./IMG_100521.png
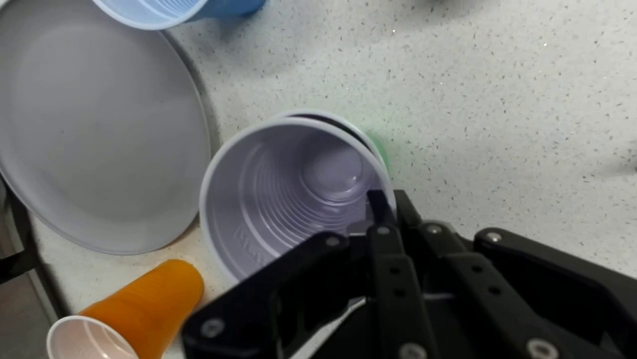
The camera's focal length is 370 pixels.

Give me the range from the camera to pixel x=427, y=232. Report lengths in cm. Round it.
13 cm

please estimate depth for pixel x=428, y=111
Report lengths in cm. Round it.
30 cm

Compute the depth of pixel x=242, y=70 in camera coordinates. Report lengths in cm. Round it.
32 cm

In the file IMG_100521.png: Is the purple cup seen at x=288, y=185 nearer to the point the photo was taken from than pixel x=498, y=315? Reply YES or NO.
NO

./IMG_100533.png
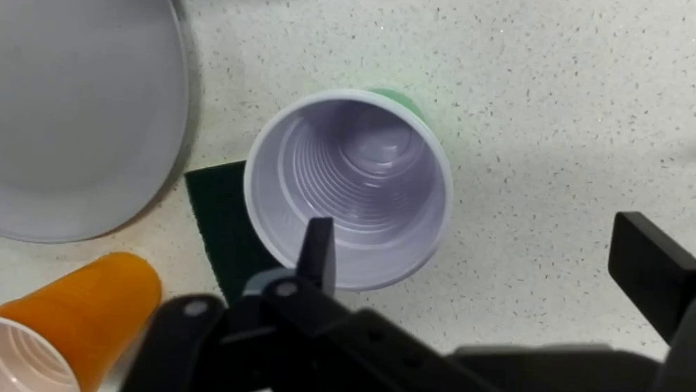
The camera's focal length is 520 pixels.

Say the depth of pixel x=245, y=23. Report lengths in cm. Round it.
34 cm

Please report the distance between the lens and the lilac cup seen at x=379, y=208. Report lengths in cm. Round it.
28 cm

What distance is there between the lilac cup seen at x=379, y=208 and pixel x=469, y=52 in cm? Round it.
12 cm

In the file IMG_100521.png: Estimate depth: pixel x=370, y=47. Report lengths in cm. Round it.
29 cm

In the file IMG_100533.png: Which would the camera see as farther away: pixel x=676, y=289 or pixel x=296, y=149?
Pixel x=296, y=149

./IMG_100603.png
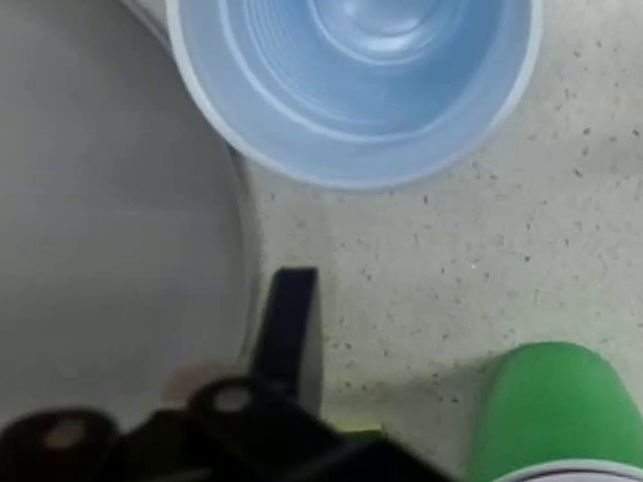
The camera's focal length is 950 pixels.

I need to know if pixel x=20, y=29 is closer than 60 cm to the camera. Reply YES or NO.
YES

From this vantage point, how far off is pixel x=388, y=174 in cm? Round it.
25 cm

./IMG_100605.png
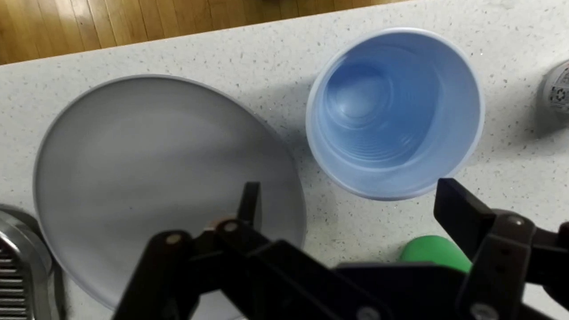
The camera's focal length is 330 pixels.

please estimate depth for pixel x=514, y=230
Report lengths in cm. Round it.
11 cm

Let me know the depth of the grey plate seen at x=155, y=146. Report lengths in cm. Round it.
31 cm

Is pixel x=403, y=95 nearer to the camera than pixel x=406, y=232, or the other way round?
Pixel x=403, y=95

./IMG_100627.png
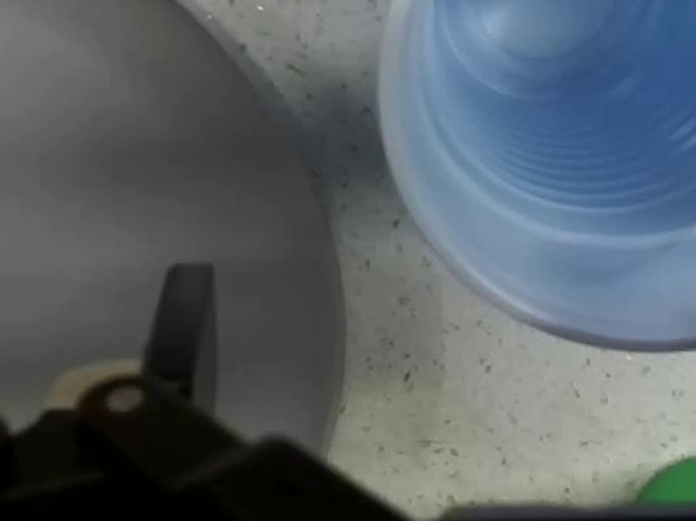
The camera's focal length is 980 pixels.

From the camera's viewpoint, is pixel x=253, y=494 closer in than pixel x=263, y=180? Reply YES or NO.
YES

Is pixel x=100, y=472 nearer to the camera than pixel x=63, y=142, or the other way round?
Pixel x=100, y=472

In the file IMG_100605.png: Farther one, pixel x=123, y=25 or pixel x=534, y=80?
Pixel x=123, y=25

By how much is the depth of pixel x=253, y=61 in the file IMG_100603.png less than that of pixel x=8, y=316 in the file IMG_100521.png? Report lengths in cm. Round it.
13 cm

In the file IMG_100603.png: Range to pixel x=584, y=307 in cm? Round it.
37 cm

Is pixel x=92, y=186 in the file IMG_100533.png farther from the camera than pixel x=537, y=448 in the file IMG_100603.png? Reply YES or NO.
YES

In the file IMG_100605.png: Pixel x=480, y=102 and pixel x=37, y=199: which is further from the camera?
Pixel x=37, y=199

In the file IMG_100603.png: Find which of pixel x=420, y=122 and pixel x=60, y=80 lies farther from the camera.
Pixel x=60, y=80

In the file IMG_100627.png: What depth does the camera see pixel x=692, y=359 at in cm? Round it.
30 cm

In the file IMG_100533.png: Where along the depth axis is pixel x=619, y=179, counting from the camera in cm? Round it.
33 cm

